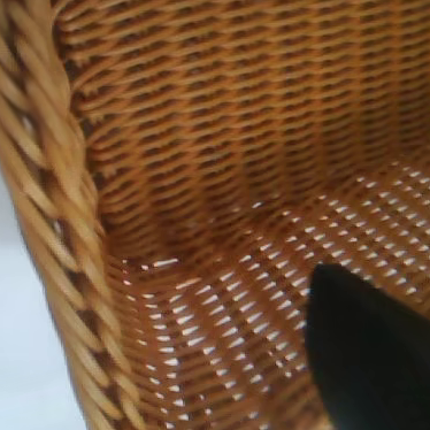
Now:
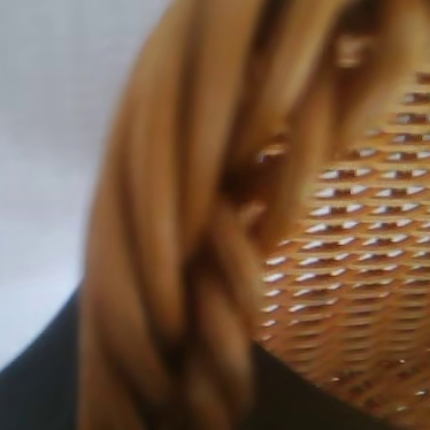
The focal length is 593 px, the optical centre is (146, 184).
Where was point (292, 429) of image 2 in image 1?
on the gripper
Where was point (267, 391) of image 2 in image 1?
on the gripper
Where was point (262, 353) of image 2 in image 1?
on the gripper
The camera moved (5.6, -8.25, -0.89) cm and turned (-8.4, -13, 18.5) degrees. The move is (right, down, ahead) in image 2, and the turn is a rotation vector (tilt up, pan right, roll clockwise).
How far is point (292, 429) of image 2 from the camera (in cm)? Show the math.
Same point in image 1: it moves with the camera, so can't triangulate
Estimated depth: about 6.1 cm
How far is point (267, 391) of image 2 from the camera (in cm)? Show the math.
Same point in image 1: it moves with the camera, so can't triangulate
Estimated depth: about 7.2 cm
